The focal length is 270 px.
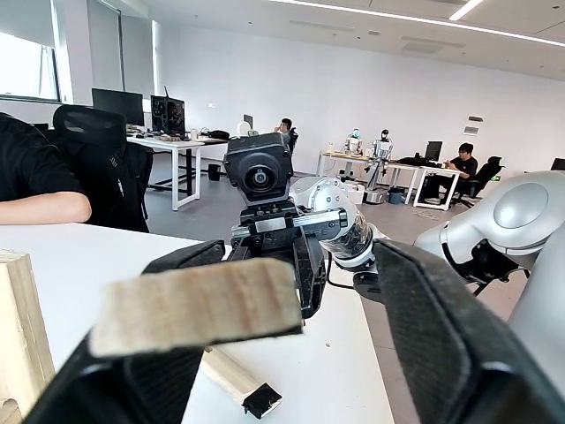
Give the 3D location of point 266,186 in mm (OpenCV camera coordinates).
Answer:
(-18, -31, 196)

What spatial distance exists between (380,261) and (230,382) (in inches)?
13.07

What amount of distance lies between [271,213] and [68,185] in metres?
0.783

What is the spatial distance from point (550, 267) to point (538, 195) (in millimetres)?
67

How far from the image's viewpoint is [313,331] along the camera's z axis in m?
0.463

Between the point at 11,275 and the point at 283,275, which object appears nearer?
the point at 283,275

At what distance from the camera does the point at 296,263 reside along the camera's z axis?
18.3cm

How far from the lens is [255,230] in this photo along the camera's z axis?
203mm

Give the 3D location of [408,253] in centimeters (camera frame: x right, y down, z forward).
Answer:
(3.3, 0.7, 7.5)

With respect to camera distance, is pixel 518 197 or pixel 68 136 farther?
pixel 68 136

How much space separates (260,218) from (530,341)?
0.881ft

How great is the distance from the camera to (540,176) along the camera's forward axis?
0.258 m

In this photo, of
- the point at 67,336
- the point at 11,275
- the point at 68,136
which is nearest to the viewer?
the point at 11,275

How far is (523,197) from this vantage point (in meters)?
0.259

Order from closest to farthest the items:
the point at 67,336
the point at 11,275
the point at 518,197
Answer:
the point at 11,275 < the point at 518,197 < the point at 67,336

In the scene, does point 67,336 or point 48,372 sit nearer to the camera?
point 48,372

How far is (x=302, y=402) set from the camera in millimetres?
344

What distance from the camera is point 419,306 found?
0.065 metres

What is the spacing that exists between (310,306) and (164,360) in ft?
0.386

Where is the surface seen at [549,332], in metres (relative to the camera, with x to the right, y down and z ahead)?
(0.224, 0.090, 0.228)

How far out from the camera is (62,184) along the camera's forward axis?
709 millimetres

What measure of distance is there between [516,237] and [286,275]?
0.961 ft

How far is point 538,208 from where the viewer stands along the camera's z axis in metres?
0.246
